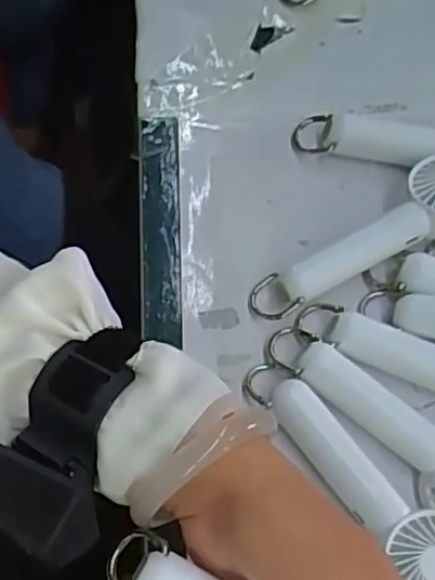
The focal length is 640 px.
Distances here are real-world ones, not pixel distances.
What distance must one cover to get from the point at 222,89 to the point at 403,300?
0.625 ft

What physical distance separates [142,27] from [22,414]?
321 mm

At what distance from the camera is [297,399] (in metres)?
0.36

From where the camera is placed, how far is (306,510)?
0.730 feet

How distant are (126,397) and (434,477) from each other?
0.20 m

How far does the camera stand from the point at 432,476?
36.9 centimetres

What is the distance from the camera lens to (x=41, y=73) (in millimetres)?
914

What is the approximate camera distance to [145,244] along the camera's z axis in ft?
1.38

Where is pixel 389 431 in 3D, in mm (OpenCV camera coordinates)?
(93, 82, 373)

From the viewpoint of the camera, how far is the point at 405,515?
34.4cm

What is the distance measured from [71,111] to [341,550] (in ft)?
3.10

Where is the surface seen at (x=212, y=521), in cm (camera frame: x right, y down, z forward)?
(-0.2, 9.0, 23.9)

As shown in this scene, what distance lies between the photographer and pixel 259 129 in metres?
0.47

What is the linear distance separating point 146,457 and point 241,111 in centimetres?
29.7

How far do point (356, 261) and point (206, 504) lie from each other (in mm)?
216

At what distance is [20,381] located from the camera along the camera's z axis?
0.853 feet

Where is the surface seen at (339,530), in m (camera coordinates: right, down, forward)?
(0.041, 0.083, 0.218)

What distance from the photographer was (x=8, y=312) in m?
0.26
